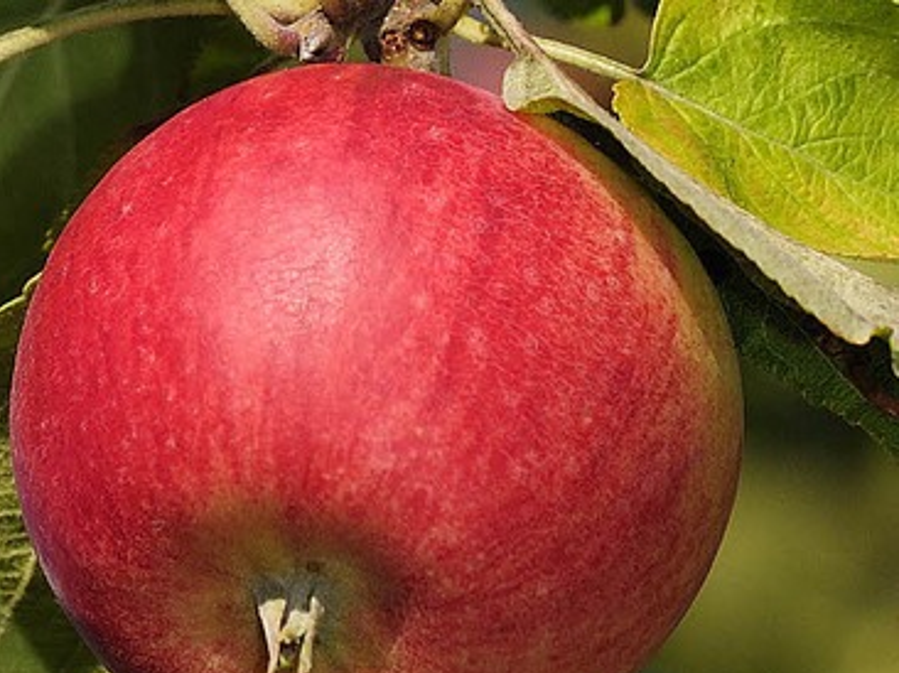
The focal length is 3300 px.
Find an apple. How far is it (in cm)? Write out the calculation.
Position in the image: (374, 423)
Edge pixels: (40, 286), (708, 566)
Span in the image = sqrt((708 - 40)^2 + (566 - 286)^2) = 724 px
True span ≈ 7.3 cm
Distance from the camera = focal length * true span / span in the image = 3300 * 7.3 / 724 = 33.3 cm
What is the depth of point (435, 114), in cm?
34.0
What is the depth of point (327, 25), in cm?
36.1
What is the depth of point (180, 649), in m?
0.345
